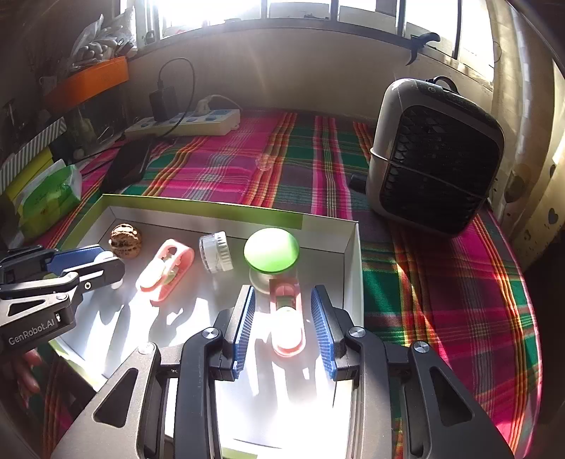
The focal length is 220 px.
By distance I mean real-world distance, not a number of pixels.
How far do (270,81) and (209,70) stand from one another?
144 mm

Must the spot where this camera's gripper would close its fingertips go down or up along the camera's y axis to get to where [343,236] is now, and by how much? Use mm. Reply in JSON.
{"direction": "up", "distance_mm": 36}

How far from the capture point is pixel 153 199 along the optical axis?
0.159 metres

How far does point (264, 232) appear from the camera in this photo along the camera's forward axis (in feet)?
0.448

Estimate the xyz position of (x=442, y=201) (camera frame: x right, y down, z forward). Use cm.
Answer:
(13.7, -3.0, 14.4)

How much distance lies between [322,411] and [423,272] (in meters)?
0.134

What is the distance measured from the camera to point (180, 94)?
1.314 feet

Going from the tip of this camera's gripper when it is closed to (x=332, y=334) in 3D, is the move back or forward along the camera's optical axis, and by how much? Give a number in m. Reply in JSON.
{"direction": "back", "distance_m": 0.051}

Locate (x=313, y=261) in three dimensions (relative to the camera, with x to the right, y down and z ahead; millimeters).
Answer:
(24, 19, 159)

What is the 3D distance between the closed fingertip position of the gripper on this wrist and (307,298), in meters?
0.020

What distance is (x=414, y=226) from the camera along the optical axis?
17.4 cm

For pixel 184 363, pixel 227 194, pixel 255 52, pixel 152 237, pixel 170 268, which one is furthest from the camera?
pixel 255 52

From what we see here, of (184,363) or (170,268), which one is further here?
(170,268)

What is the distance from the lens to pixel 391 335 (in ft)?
0.400

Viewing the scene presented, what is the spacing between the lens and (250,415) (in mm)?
90

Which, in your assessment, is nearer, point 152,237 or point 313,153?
point 152,237

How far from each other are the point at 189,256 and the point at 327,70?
16.79 inches

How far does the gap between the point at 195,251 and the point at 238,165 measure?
0.133 meters

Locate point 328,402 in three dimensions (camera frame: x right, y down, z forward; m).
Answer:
(0.027, 0.094, 0.095)

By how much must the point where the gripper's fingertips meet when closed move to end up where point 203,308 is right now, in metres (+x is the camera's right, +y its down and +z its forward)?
(-0.053, 0.012, 0.005)

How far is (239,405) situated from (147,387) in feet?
0.230

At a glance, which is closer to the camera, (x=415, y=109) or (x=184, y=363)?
(x=184, y=363)

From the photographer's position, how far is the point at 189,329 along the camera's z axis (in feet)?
0.404

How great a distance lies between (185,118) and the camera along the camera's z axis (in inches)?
12.98

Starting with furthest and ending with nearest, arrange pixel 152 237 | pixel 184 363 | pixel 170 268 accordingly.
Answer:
1. pixel 152 237
2. pixel 170 268
3. pixel 184 363

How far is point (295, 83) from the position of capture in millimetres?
370
